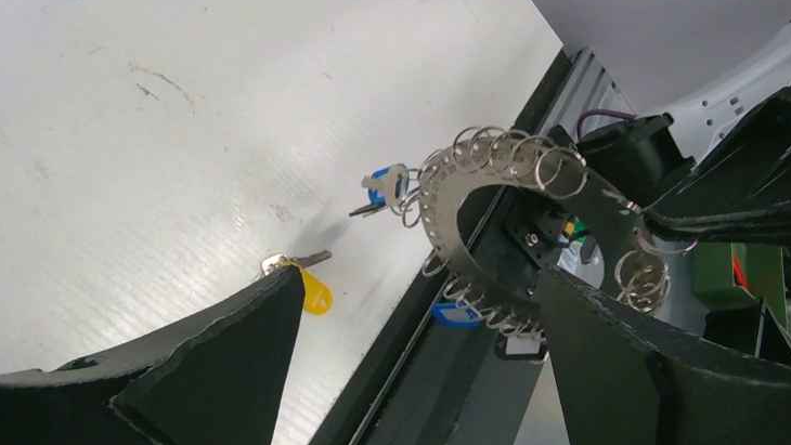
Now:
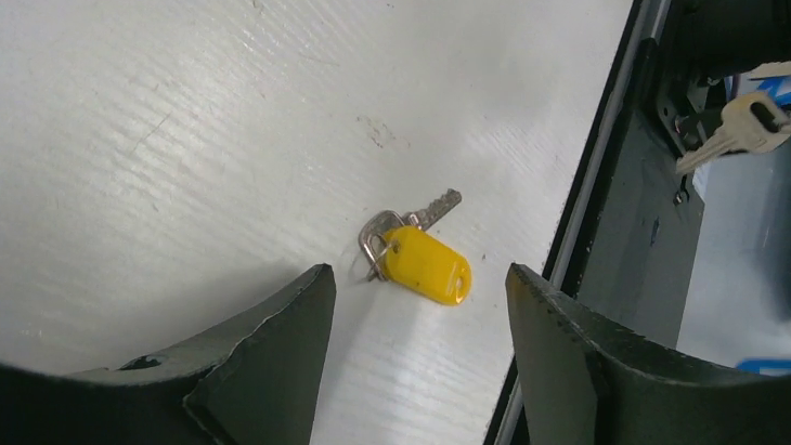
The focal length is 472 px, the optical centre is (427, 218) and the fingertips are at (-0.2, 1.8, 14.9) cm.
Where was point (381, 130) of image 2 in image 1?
[285, 212]
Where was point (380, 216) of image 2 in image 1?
[276, 255]
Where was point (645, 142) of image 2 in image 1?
[500, 248]
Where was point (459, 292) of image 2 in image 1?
[323, 308]
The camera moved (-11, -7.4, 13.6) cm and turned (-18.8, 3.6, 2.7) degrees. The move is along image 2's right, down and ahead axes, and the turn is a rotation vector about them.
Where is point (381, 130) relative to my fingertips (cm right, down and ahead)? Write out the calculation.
In image 1: (285, 212)
Lens distortion: small
With the camera's turn undone = (285, 212) rotated by (18.8, -3.6, -2.7) degrees = (238, 57)
Shift in x = 238 - 381 = -143 px
Pixels from centre = 238 - 427 = -189 px
Depth = (focal length * move right - pixels from centre * move ahead) / shift = (472 * (-11) - (-189) * 13.6) / (-143) = (-5192 - (-2570.4)) / (-143) = -2621.6 / (-143) = 18.3 cm
Right of the camera = (x - centre x) * depth / focal length = (381 - 427) * 18.3 / 472 = -1.8 cm
Down from the camera = (y - centre y) * depth / focal length = (130 - 218) * 18.3 / 472 = -3.4 cm
Offset = (right, down, depth) - fingertips = (-1.8, -3.4, 18.3) - (-0.2, 1.8, 14.9) = (-1.6, -5.2, 3.4) cm
Is that point where the fingertips would close? no
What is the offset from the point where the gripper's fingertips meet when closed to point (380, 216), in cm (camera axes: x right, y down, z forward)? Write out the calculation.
In image 1: (276, 255)
Lens distortion: small
With the camera's turn undone = (276, 255) rotated by (18.8, -3.6, -2.7) degrees = (236, 105)
Shift in x = 236 - 380 = -144 px
Pixels from centre = 236 - 427 = -191 px
Depth = (focal length * move right - pixels from centre * move ahead) / shift = (472 * (-11) - (-191) * 13.6) / (-144) = (-5192 - (-2597.6)) / (-144) = -2594.4 / (-144) = 18.0 cm
Right of the camera = (x - centre x) * depth / focal length = (380 - 427) * 18.0 / 472 = -1.8 cm
Down from the camera = (y - centre y) * depth / focal length = (216 - 218) * 18.0 / 472 = -0.1 cm
Offset = (right, down, depth) - fingertips = (-1.8, -0.1, 18.0) - (-0.2, 1.8, 14.9) = (-1.6, -1.9, 3.1) cm
Is that point where the fingertips would close? no
